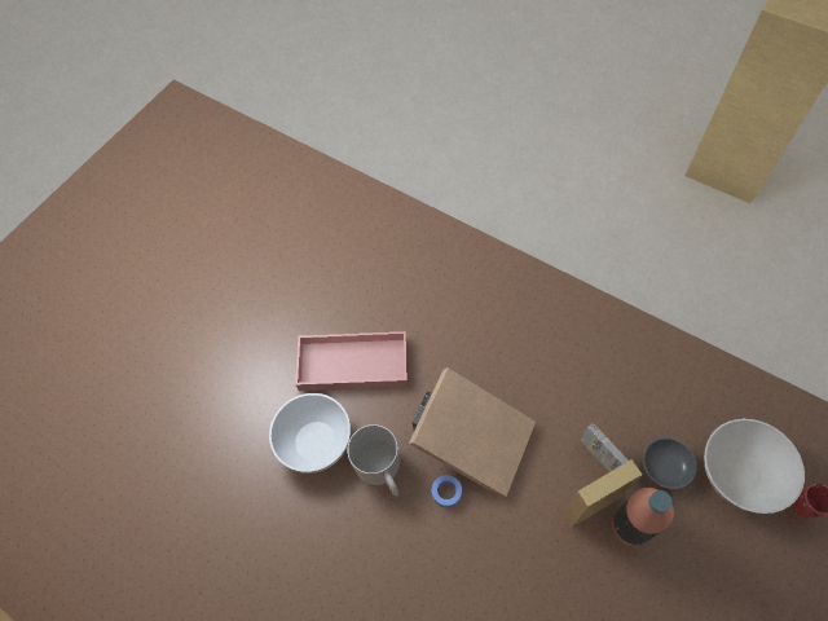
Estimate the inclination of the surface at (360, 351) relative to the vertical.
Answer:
about 90 deg
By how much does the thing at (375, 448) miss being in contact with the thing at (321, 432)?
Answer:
about 7mm
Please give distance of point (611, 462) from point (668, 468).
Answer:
about 109mm
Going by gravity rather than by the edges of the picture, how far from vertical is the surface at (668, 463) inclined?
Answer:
about 90 deg
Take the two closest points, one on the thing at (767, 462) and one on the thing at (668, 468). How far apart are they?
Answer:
about 13mm
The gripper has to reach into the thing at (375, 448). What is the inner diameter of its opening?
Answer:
about 79mm
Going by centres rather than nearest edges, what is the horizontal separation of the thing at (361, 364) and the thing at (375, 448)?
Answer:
about 193mm
